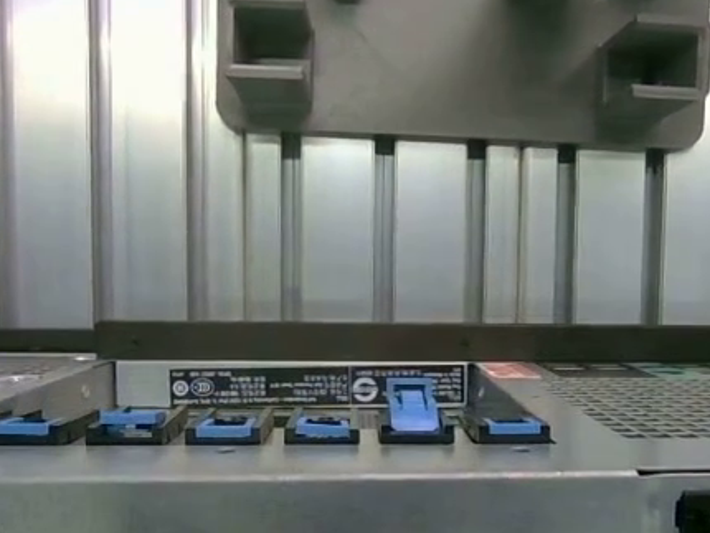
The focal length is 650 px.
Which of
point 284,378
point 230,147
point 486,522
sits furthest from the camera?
point 230,147

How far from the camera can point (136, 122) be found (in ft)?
0.934

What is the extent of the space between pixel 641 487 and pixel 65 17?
28.3cm

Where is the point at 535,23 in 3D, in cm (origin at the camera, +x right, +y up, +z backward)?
(7.7, 10.3, -27.9)

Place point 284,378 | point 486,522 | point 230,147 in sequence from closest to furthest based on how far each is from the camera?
point 486,522 → point 284,378 → point 230,147

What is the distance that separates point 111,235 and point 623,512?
236 mm

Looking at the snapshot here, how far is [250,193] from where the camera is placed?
0.284 meters

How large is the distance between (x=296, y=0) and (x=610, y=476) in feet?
0.642

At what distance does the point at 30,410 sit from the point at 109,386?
66mm

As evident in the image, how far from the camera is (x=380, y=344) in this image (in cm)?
26.5

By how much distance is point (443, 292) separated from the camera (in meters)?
0.282

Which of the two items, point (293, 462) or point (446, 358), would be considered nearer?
point (293, 462)

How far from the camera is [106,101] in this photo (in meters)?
0.285

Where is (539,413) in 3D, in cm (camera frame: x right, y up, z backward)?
(4.7, -3.8, -16.2)

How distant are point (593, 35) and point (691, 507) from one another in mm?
224

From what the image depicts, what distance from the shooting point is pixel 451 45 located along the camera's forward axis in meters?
0.280

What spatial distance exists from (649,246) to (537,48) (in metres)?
0.099

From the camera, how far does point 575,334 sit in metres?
0.263

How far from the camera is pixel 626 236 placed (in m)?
0.282

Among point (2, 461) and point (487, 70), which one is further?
point (487, 70)

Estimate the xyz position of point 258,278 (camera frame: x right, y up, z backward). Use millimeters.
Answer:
(-41, -5, -283)

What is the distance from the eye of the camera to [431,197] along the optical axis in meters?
0.284

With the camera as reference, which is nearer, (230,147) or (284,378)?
(284,378)
